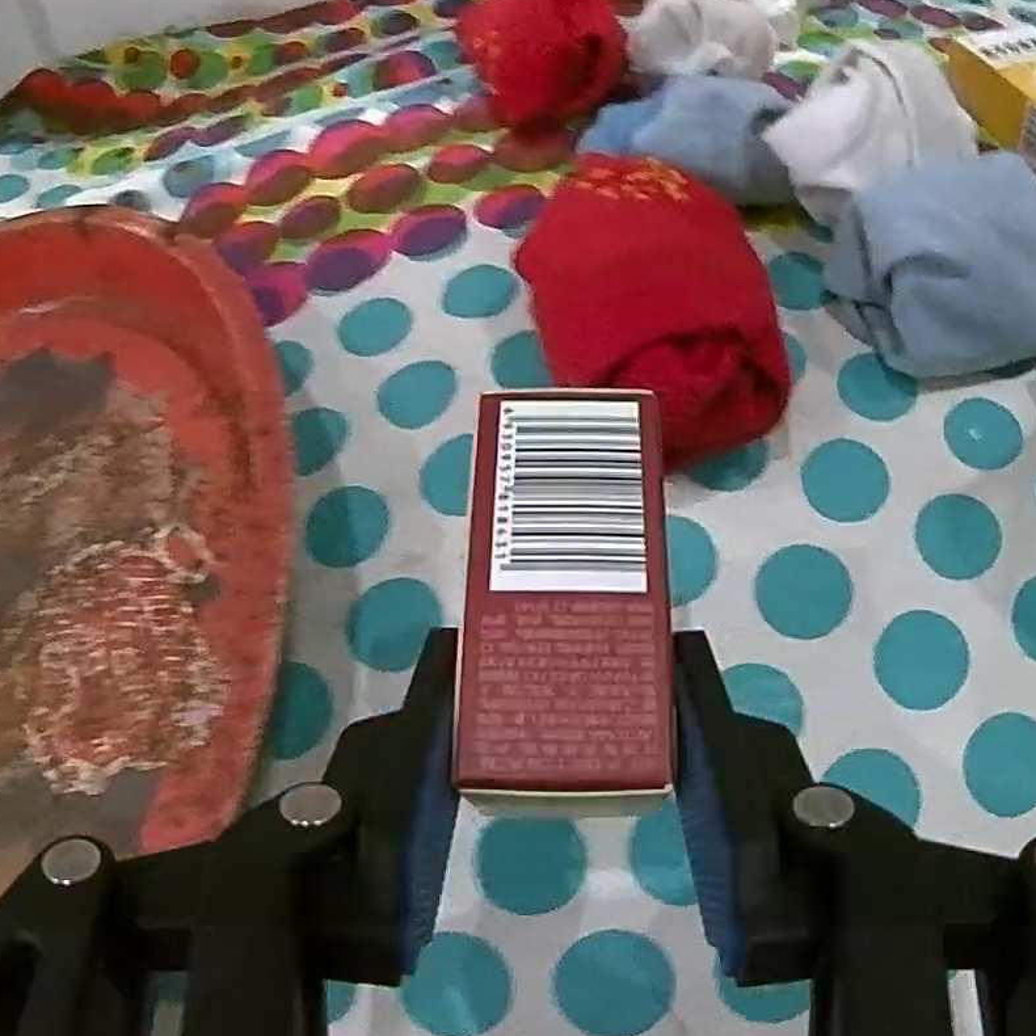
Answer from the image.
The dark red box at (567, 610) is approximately 2.8 cm in width.
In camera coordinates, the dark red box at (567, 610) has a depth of 10.7 cm.
